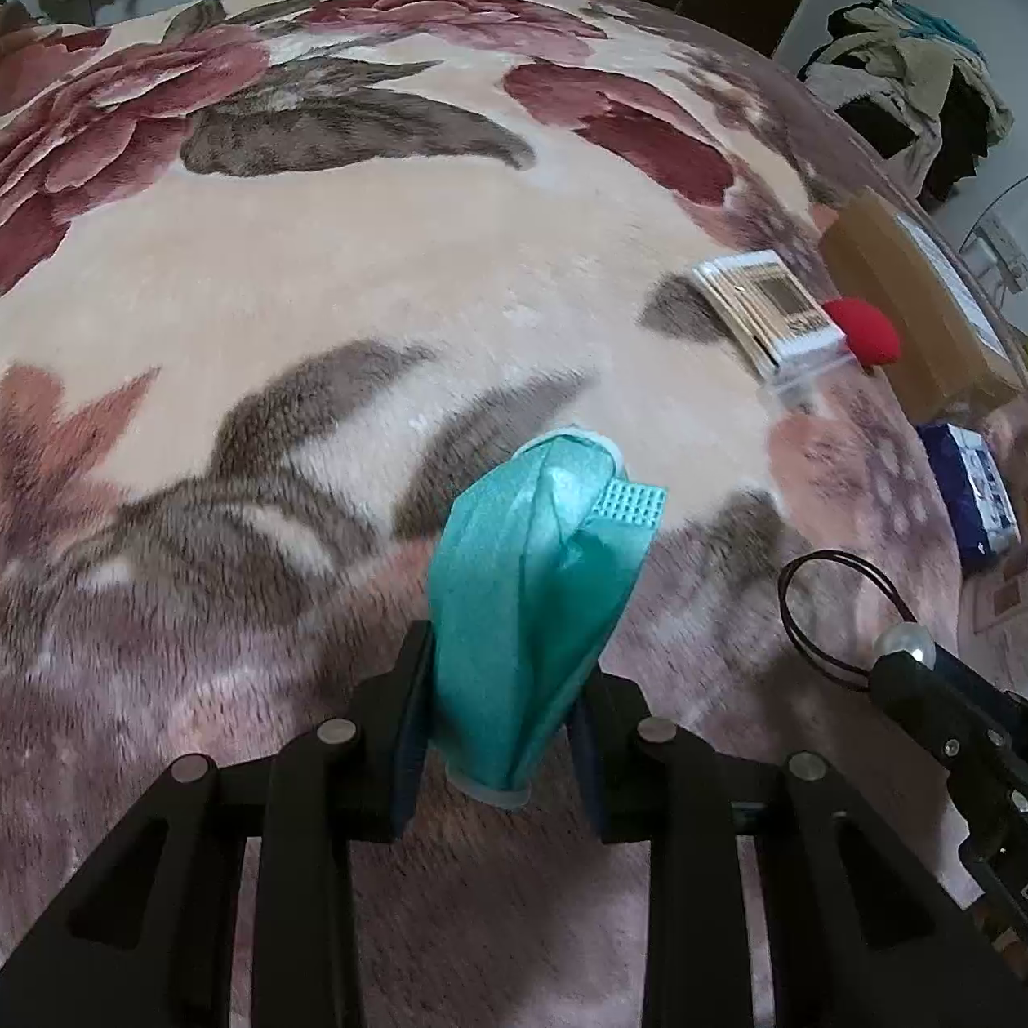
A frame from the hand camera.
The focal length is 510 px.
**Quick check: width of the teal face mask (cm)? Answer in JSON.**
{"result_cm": 3.7}

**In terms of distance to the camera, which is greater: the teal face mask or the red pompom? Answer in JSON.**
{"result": "red pompom"}

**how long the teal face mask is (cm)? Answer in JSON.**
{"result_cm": 7.6}

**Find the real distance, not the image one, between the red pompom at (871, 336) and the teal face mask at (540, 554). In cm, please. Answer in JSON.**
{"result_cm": 26.7}

